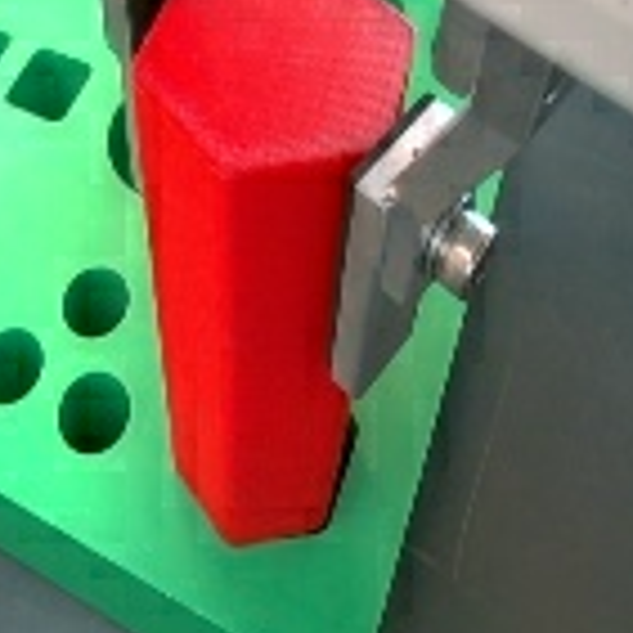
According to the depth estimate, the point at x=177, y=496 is 19 centimetres from the camera.
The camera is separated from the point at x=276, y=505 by 18 centimetres.
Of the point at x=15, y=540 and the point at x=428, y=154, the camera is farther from the point at x=15, y=540.
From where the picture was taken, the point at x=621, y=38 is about 7 centimetres away.
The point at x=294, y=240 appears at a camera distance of 12 centimetres.
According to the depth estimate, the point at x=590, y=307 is 30 centimetres from the camera.
